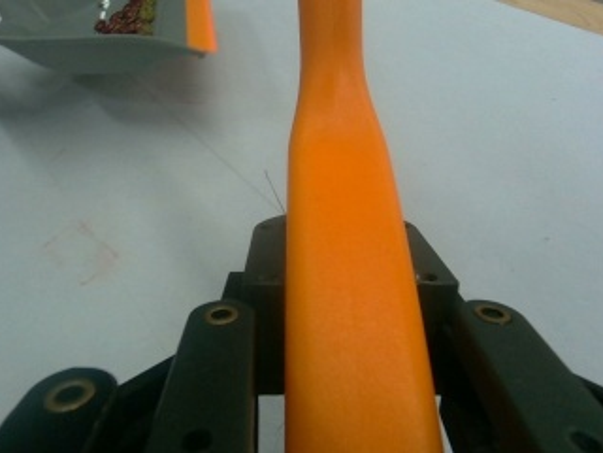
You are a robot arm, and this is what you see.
Locate the handle and estimate the distance from the camera (meters).
(349,234), 0.08 m
